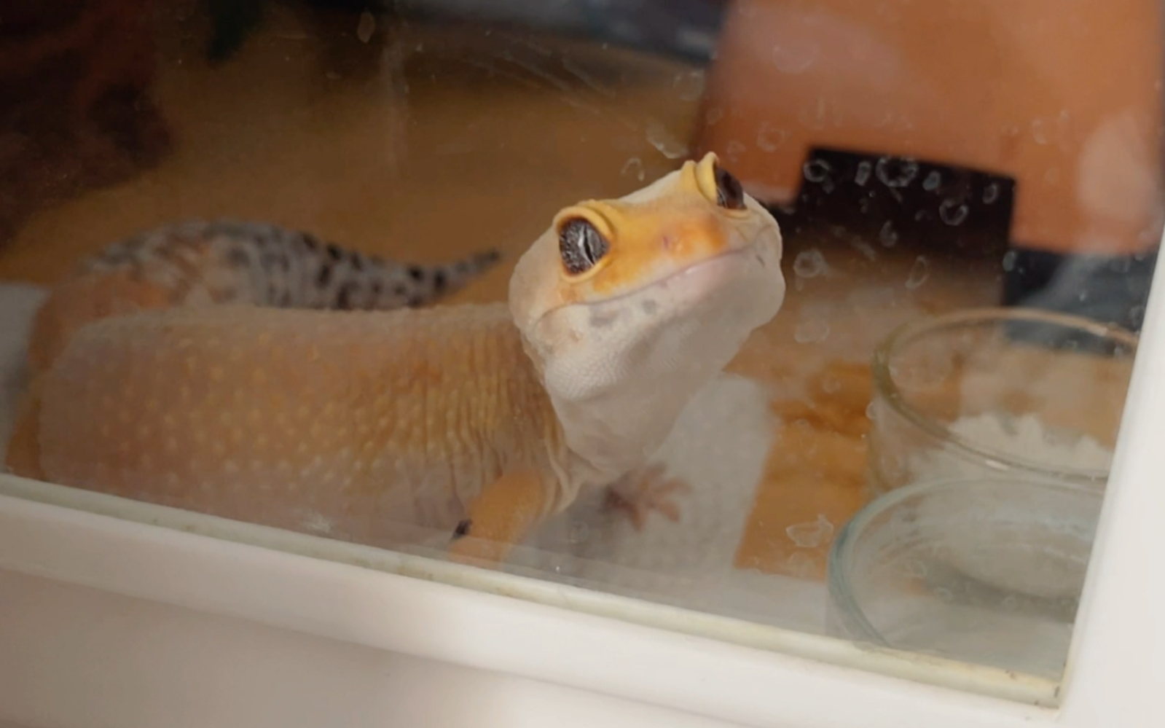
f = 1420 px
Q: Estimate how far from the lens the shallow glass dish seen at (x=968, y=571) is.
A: 13.0 in
